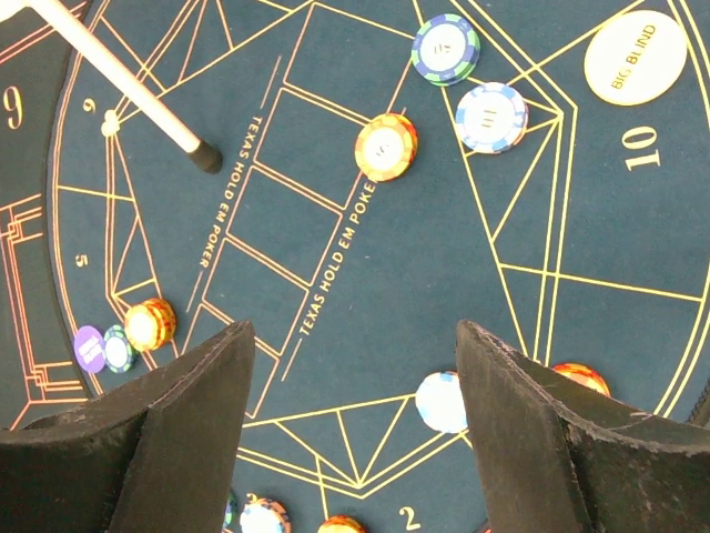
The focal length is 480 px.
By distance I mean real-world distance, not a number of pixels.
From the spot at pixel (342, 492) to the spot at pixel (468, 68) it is 31.2 centimeters.
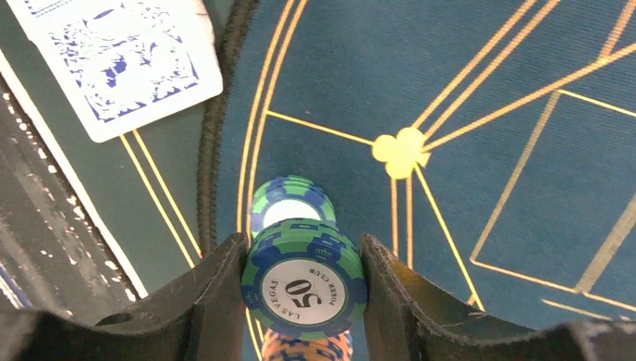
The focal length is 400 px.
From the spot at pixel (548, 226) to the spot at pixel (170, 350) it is 20.5 centimeters.
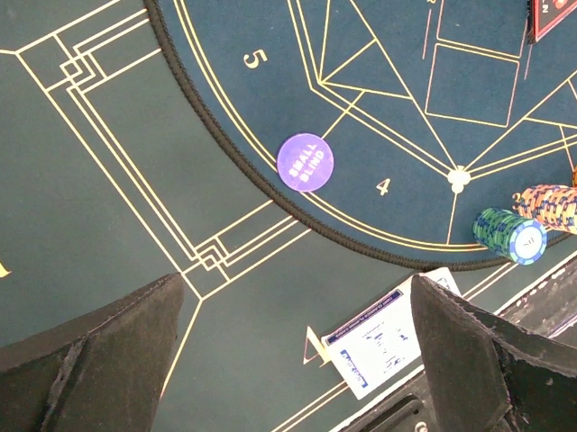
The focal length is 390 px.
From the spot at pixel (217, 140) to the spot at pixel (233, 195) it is 4.5 centimeters.
